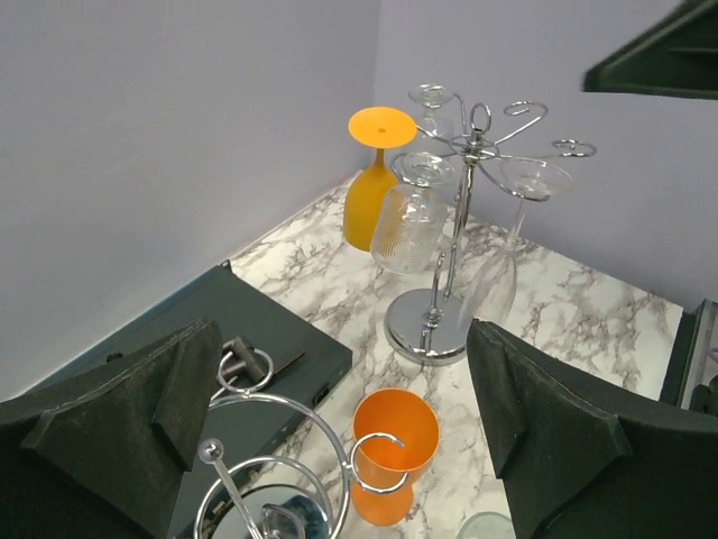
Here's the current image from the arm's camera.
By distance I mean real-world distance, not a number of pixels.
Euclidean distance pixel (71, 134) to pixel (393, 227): 400 mm
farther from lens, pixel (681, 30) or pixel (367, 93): Pixel (367, 93)
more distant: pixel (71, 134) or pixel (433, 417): Pixel (71, 134)
